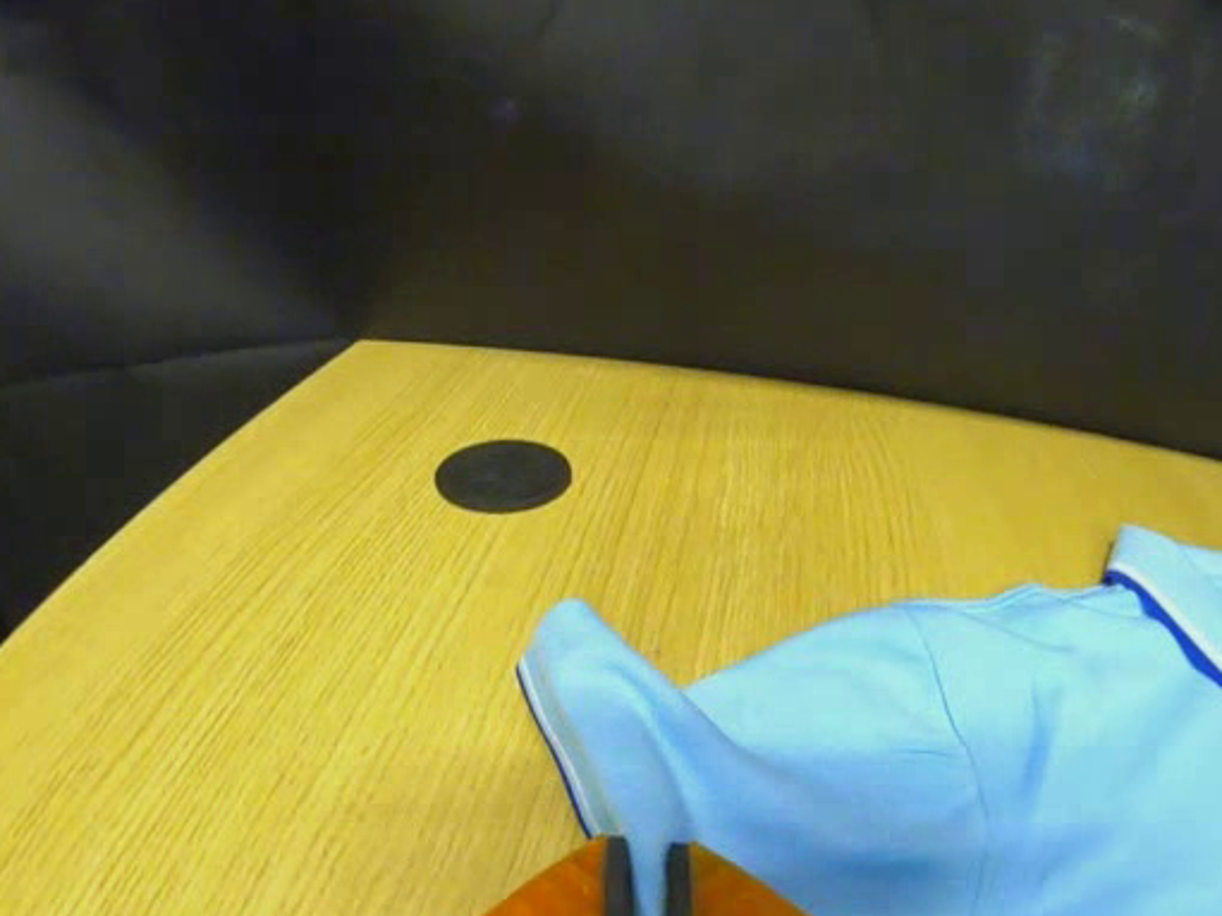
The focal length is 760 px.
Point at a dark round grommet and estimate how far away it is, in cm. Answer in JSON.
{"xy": [505, 477], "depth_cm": 26.9}
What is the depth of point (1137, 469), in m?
0.329
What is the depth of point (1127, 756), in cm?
18.3
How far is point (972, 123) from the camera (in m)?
0.252
